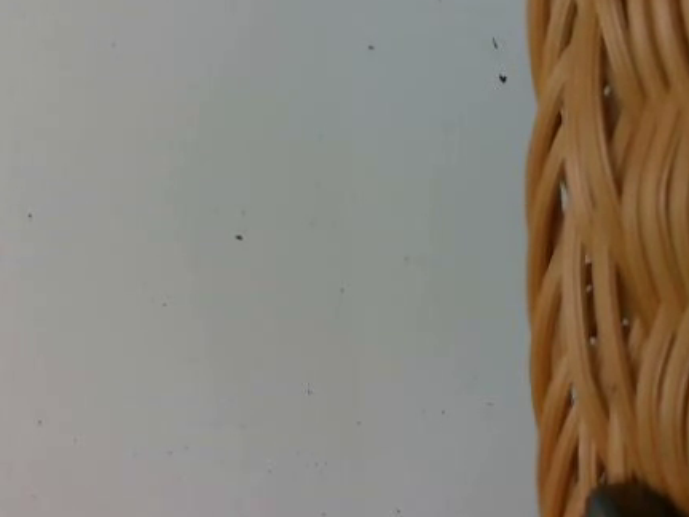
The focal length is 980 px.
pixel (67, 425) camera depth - 9.0 inches.
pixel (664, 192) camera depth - 4.0 inches.
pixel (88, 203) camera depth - 9.2 inches.
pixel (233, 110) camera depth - 9.9 inches.
